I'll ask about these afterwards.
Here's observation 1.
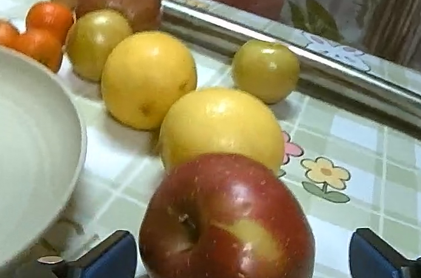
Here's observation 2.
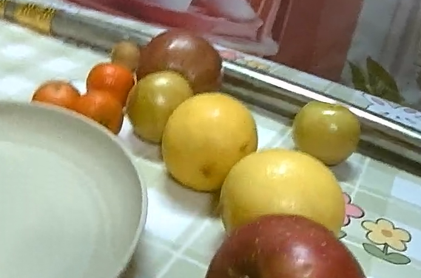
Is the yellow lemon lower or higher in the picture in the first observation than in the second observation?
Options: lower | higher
higher
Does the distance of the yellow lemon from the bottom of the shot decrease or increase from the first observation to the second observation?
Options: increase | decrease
decrease
